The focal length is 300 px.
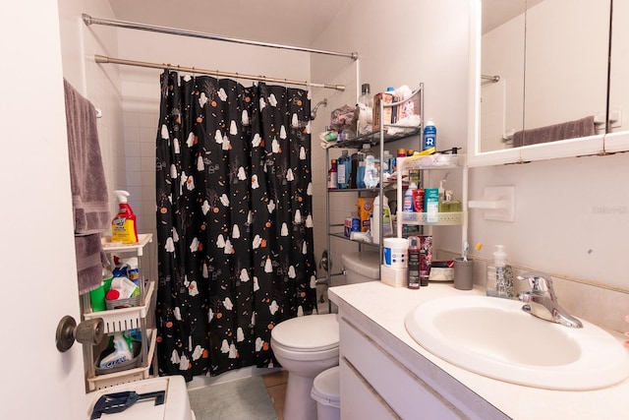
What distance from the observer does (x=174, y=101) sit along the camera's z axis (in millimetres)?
1711

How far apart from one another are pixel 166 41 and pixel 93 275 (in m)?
1.93

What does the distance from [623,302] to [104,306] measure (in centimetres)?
167

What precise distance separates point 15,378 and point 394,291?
0.94 metres

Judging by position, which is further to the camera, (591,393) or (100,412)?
(100,412)

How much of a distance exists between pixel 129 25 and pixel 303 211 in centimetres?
136

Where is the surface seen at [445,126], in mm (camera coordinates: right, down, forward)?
(544, -347, 1251)

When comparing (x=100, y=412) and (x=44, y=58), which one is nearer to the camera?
(x=44, y=58)

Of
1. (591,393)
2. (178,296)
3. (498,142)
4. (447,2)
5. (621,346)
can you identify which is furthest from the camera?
(178,296)

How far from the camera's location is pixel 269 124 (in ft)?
6.19

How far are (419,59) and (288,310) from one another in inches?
64.3

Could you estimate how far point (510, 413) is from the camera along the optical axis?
460mm

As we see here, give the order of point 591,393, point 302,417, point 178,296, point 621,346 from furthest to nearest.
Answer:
point 178,296 > point 302,417 > point 621,346 > point 591,393

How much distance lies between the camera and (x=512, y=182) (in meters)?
0.98

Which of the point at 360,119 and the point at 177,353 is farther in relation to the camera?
the point at 177,353

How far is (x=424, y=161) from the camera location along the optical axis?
1117mm

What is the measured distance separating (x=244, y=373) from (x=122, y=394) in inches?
36.8

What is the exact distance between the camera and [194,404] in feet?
5.58

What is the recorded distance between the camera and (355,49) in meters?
1.92

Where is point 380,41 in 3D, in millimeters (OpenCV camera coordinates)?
(364, -921, 1652)

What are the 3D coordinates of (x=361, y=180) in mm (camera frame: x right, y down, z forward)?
(233, -147, 1502)

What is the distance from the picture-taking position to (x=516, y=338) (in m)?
0.81

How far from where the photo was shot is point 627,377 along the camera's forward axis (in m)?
0.54
